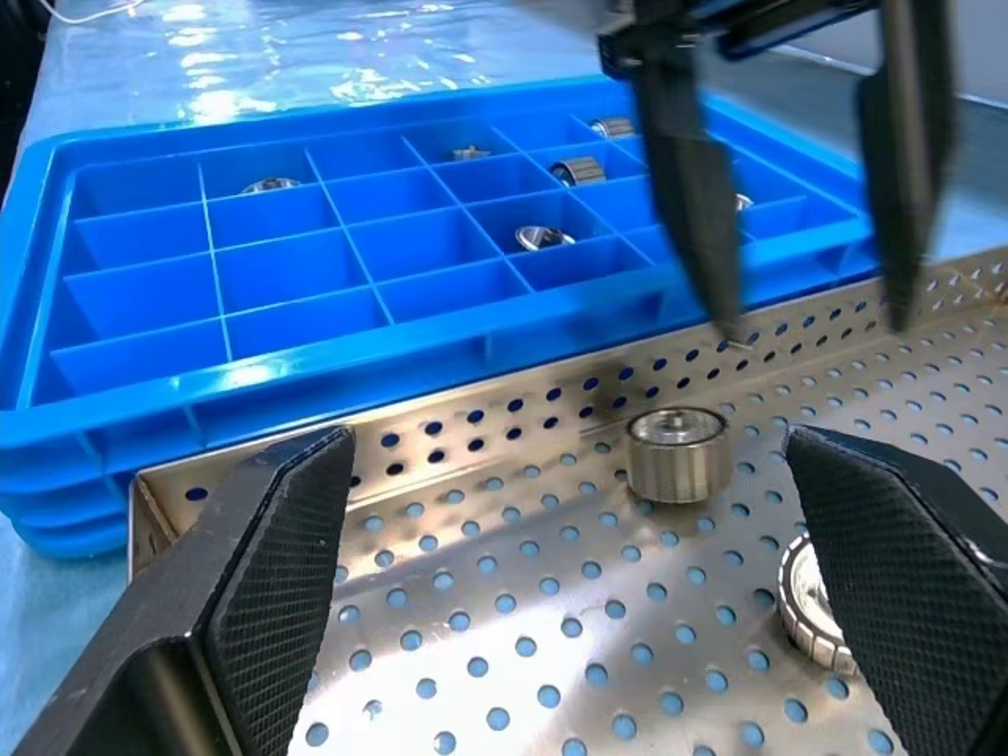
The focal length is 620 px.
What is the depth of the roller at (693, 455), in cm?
20.3
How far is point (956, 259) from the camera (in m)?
0.27
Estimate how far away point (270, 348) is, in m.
0.23
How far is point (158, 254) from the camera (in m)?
0.29
